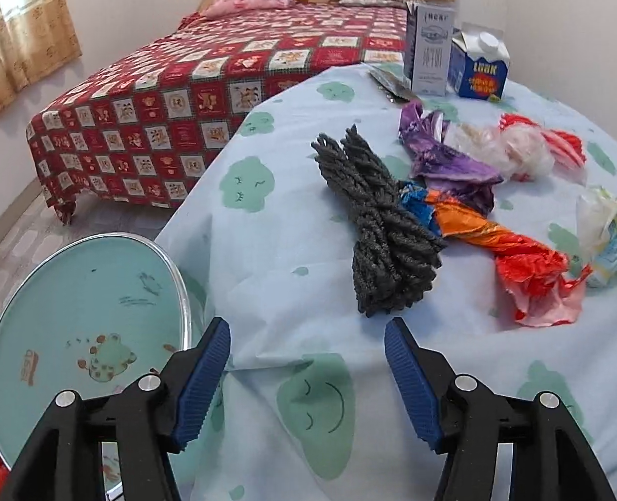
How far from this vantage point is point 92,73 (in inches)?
65.81

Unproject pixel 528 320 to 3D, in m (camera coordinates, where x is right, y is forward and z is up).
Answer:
(0.119, 0.132, -0.038)

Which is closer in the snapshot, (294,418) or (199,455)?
(294,418)

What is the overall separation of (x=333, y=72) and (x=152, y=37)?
9.676 feet

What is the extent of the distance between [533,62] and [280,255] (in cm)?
232.0

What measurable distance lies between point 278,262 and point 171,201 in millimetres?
897

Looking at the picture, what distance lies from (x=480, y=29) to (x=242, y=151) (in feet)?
1.216

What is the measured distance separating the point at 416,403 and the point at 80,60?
2.713 m

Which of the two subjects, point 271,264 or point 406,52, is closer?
point 271,264

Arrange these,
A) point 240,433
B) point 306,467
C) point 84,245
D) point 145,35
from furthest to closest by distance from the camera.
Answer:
point 145,35
point 84,245
point 240,433
point 306,467

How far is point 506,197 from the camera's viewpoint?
217 mm

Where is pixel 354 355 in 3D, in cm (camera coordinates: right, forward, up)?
(2.0, 12.5, -4.5)

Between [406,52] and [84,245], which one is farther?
[406,52]

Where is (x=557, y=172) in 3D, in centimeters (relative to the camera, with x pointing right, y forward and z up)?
(26.1, 23.7, 8.1)

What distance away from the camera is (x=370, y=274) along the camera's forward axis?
13.2cm

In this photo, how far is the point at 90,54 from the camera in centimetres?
156.8

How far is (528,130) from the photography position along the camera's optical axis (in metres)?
0.213

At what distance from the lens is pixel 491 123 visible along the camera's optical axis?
0.301 m

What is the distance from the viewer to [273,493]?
0.404 feet

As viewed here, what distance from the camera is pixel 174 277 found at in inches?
7.57

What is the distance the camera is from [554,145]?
0.751 ft

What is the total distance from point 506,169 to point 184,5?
9.991 ft

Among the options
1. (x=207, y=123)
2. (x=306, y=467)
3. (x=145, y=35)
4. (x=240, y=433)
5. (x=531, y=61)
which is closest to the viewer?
(x=306, y=467)
